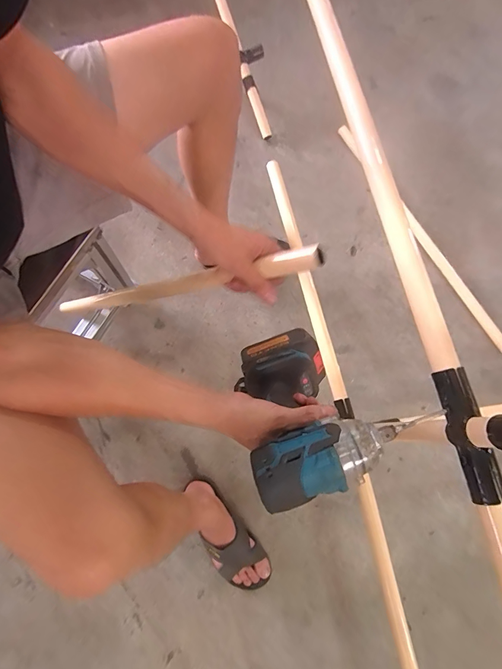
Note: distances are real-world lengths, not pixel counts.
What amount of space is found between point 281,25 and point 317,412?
4.303 feet

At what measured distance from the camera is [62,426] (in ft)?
1.263

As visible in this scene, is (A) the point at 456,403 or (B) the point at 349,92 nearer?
(A) the point at 456,403

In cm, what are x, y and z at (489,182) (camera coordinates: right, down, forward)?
(71.2, -45.2, 107.5)

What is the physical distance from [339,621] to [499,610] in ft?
1.087

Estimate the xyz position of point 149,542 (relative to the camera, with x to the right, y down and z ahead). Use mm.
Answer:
(-115, 236, 408)

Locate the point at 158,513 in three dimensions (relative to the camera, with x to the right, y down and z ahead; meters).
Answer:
(-0.118, 0.229, 0.459)

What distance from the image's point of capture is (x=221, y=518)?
700 mm

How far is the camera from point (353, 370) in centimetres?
89.5

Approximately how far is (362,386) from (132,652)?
0.723 m

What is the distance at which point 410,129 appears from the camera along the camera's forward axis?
3.839 feet

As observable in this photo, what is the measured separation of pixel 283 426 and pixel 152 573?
1.951 feet

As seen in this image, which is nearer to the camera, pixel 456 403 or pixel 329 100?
pixel 456 403

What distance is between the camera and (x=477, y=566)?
751mm

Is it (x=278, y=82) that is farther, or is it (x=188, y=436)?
(x=278, y=82)

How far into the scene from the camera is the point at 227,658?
0.698m

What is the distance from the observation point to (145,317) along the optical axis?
88.9 cm

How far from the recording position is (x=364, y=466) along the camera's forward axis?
0.345 metres

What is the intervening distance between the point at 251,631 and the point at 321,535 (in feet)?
0.730

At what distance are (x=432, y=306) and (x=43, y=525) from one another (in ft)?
1.433

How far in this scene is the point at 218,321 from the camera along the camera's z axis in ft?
2.930

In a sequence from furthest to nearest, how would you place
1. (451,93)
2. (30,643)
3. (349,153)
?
(451,93) → (349,153) → (30,643)

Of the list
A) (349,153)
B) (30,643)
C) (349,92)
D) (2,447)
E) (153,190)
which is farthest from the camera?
(349,153)
